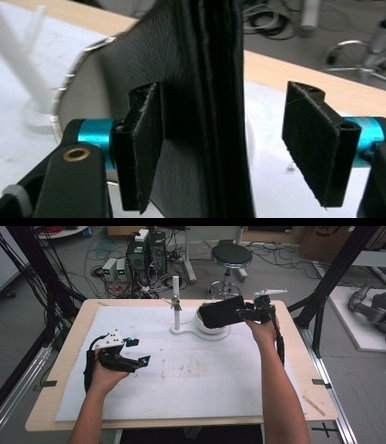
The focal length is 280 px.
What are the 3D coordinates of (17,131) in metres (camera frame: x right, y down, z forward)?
(-0.193, 0.025, 0.310)

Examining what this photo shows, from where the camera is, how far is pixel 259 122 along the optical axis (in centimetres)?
29.5

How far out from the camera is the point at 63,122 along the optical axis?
20.9 cm

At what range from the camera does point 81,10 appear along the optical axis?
49.2 centimetres

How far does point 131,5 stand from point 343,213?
1777mm

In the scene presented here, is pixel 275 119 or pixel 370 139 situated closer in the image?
pixel 370 139

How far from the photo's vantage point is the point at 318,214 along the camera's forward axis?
0.229m

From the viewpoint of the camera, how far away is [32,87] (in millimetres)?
282

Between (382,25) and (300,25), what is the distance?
1.802 feet

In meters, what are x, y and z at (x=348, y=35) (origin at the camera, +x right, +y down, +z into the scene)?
(0.790, -0.375, 1.404)

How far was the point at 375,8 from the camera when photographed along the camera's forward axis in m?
1.540

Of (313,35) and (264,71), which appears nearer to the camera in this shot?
(264,71)

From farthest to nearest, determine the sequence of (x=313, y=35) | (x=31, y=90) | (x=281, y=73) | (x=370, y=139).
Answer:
(x=313, y=35)
(x=281, y=73)
(x=31, y=90)
(x=370, y=139)

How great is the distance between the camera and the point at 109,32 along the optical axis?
1.423ft

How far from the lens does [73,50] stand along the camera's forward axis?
1.308 feet

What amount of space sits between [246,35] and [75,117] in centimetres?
135.4

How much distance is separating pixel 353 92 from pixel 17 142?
39.2 centimetres

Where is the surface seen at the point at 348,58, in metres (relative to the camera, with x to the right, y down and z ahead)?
(0.718, -0.234, 1.273)

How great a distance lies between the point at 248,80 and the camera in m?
0.358

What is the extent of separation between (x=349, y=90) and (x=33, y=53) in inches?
16.82

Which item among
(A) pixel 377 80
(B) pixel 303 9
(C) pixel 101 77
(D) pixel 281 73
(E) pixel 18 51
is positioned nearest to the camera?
(C) pixel 101 77

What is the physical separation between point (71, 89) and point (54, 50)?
0.706 feet

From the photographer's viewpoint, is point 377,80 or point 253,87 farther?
point 377,80
